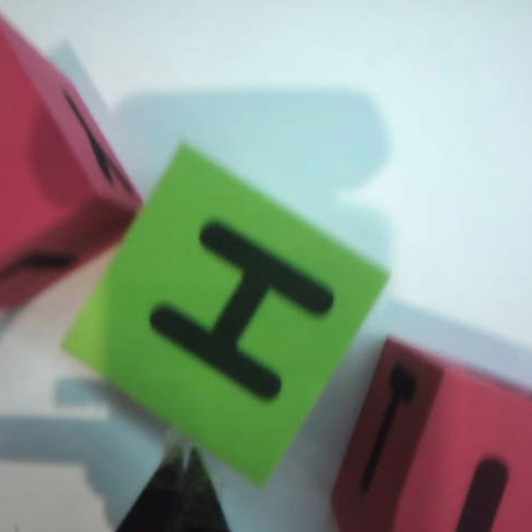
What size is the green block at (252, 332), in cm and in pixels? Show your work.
Physical size: about 5.0 cm
Opposite edges: (121, 249), (326, 379)
Apparent size = sqrt((326 - 121)^2 + (379 - 249)^2) = 243 px
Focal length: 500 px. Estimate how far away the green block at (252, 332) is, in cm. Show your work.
Distance = focal length * physical size / apparent size = 500 * 5.0 / 243 = 10.3 cm
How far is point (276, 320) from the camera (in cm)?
10.4
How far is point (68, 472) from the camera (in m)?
0.157
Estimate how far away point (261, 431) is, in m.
0.104
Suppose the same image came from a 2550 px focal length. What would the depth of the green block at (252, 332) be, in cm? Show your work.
Distance = focal length * physical size / apparent size = 2550 * 5.0 / 243 = 52.5 cm
